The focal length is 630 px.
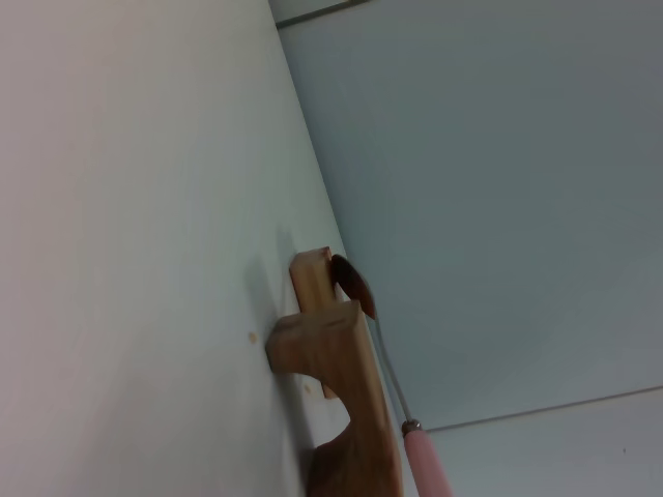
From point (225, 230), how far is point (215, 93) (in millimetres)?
57

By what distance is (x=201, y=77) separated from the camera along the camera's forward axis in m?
0.202

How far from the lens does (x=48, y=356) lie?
0.086 m

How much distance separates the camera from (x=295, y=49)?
0.439 metres

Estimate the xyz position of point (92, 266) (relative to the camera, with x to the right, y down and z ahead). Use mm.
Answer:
(-38, 3, 104)

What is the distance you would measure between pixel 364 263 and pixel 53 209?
43.3 centimetres

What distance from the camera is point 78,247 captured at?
0.101 m

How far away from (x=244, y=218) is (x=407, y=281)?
0.335 m

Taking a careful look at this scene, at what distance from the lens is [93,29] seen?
0.128 m

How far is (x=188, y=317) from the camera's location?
13.9cm

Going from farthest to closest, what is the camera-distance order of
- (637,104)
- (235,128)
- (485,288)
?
(485,288)
(637,104)
(235,128)

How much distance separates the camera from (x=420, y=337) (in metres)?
0.558

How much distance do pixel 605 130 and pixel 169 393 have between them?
43.0 cm

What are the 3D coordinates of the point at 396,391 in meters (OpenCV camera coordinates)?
(0.067, 0.132, 0.590)

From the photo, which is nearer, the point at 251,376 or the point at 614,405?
the point at 251,376

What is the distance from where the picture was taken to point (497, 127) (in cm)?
46.3

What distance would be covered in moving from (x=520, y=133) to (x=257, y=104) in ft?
0.819

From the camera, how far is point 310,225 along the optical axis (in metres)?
0.360

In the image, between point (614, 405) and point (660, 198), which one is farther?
point (614, 405)

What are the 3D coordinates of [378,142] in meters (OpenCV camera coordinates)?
(0.040, -0.081, 0.470)

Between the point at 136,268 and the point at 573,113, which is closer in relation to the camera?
the point at 136,268

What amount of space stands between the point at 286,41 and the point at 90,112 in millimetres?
341

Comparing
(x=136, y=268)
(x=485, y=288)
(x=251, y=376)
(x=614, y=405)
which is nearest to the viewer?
(x=136, y=268)
